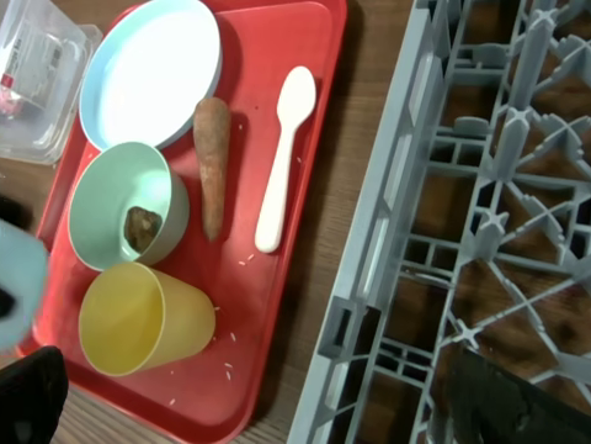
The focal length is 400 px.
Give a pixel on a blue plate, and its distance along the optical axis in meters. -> (152,67), 0.422 m
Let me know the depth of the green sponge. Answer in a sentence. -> I can't tell, because I don't see any green sponge.
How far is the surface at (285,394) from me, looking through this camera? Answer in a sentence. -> The surface at (285,394) sits about 0.293 m away.
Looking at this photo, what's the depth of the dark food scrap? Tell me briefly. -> 0.352 m or so.
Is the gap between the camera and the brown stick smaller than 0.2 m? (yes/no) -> No
